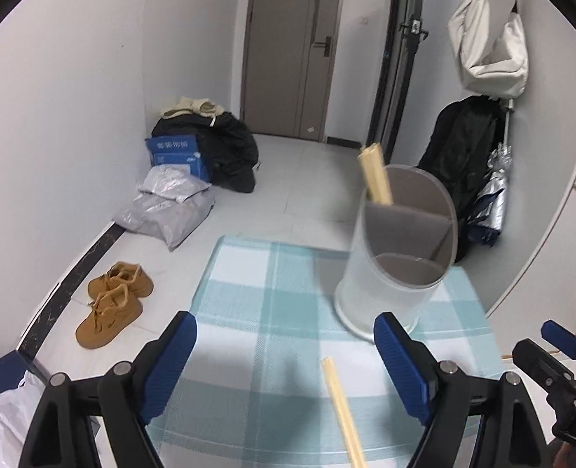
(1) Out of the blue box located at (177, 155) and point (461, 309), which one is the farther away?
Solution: I'd go with the blue box located at (177, 155).
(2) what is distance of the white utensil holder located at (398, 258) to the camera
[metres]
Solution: It's roughly 0.233 metres from the lens.
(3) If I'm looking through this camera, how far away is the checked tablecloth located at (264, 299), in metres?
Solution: That's 0.314 metres.
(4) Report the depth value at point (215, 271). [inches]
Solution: Roughly 13.4 inches from the viewpoint.
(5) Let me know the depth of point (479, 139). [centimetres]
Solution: 39.1 centimetres, roughly.
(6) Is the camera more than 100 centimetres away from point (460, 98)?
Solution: no
